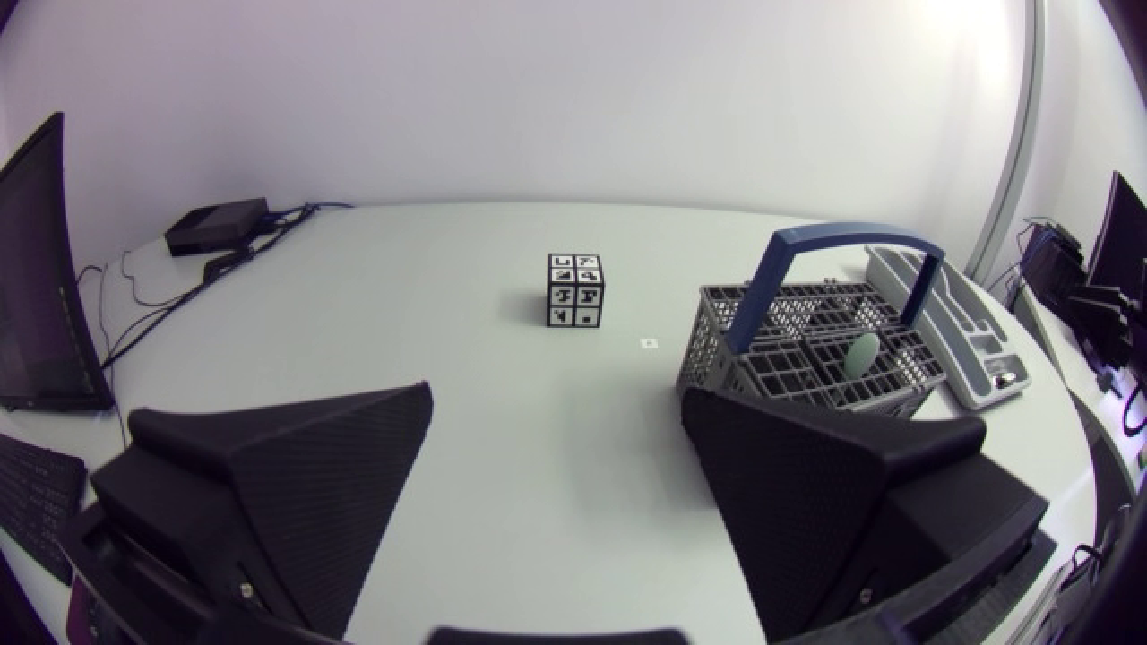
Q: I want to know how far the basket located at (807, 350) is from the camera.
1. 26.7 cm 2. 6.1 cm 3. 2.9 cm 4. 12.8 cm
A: 1
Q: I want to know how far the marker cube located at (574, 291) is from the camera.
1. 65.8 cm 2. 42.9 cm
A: 2
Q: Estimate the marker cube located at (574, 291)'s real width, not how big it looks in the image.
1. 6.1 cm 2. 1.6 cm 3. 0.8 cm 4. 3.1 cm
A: 1
